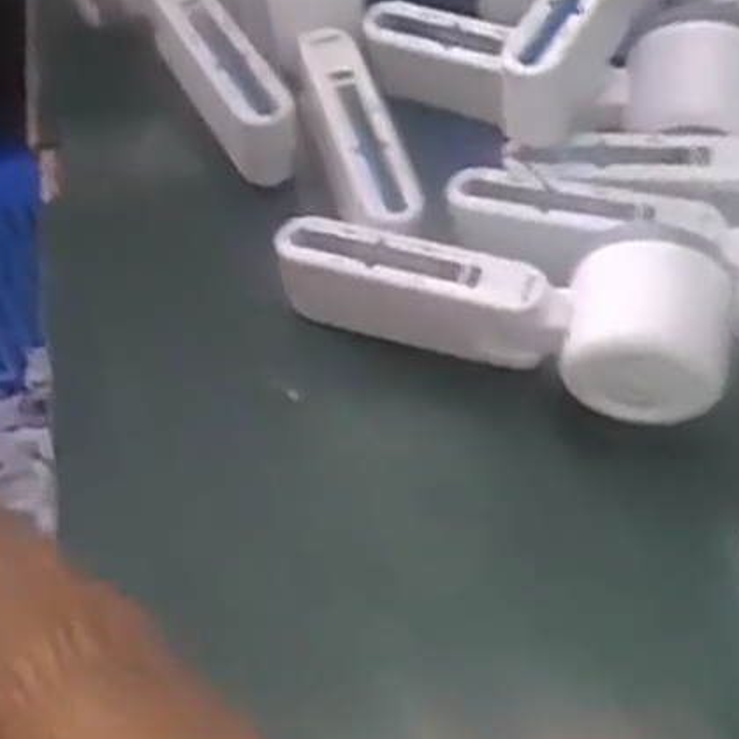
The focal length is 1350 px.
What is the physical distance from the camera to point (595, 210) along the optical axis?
50.0 centimetres

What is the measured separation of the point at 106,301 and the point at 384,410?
0.439 feet

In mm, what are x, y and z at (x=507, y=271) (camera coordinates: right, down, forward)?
(49, -35, 478)

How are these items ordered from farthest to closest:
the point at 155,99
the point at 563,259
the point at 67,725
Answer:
1. the point at 155,99
2. the point at 563,259
3. the point at 67,725

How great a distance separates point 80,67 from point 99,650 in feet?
1.182

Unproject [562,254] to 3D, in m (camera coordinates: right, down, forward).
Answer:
(0.071, -0.042, 0.493)

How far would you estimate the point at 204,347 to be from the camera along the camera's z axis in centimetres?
53.6

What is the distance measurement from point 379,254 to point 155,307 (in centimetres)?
11.2

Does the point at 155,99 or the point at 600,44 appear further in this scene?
the point at 155,99

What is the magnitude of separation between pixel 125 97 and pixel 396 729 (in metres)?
0.299

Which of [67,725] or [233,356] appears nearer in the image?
[67,725]

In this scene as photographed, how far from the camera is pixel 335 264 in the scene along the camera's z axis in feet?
1.629

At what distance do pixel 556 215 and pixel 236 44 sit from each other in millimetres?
146

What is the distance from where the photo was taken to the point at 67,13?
606 mm

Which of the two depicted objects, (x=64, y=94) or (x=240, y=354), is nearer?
(x=240, y=354)

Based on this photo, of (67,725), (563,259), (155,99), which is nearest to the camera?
(67,725)

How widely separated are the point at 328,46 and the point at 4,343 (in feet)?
2.168

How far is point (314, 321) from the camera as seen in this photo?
0.519 metres

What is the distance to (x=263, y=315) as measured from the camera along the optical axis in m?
0.527

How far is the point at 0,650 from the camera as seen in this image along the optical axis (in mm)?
303

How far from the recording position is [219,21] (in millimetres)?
536

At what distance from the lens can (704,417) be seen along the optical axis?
0.482 m

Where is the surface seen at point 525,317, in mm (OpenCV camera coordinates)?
(55, -19, 480)
